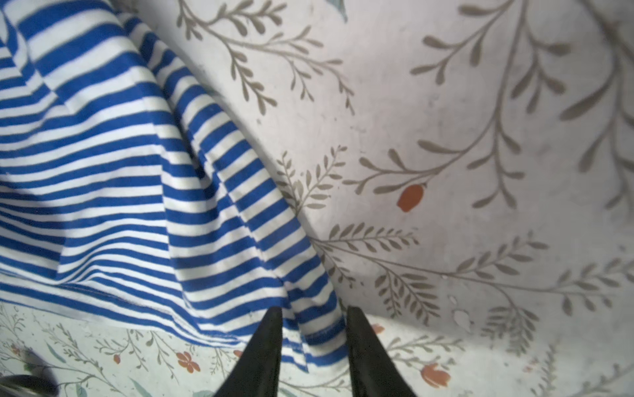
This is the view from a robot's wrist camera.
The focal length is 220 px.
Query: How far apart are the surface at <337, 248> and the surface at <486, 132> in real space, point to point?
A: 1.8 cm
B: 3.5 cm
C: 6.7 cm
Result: C: 6.7 cm
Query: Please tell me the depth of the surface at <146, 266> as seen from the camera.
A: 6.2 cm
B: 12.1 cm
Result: B: 12.1 cm
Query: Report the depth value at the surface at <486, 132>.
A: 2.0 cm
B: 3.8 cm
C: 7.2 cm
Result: C: 7.2 cm
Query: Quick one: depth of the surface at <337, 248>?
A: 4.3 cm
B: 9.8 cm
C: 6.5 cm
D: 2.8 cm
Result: B: 9.8 cm
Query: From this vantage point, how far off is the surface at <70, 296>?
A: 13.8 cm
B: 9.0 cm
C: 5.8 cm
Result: A: 13.8 cm
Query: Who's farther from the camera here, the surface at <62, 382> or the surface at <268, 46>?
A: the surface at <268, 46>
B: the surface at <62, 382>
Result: B: the surface at <62, 382>
